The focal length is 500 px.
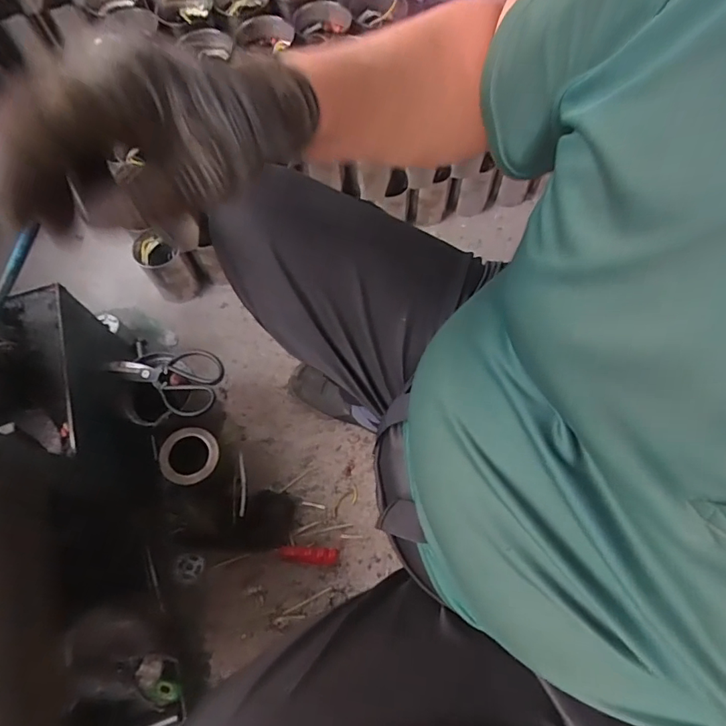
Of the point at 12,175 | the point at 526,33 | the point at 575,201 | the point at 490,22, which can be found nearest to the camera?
the point at 12,175

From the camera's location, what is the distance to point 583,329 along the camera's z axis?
0.257m

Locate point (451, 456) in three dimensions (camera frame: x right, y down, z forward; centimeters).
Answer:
(6.3, 6.7, 35.9)

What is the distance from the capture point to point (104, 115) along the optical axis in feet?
0.686

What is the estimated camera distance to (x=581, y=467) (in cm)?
29.7

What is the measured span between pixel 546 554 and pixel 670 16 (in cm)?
27.8

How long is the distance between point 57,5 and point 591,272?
152.5 cm

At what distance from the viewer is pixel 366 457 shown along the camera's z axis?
902 millimetres

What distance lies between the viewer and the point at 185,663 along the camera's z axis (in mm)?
737

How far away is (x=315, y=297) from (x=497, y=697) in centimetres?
37.8

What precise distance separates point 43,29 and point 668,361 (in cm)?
161.9

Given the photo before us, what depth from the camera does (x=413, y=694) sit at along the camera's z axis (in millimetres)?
366

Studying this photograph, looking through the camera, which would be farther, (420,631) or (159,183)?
(420,631)

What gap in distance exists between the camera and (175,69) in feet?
0.727

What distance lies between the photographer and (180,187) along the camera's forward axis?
0.756 feet

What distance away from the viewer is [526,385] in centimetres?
31.2

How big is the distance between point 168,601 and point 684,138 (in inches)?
32.81

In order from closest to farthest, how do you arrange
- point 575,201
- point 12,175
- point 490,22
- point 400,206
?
point 12,175 < point 575,201 < point 490,22 < point 400,206

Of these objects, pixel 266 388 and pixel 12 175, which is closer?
pixel 12 175

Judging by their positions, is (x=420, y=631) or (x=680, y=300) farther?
(x=420, y=631)

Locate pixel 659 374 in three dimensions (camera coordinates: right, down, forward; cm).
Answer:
(13.1, 0.5, 22.3)

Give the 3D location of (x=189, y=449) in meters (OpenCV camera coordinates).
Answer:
(-0.266, 0.132, 0.774)

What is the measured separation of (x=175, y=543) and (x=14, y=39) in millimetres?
1313
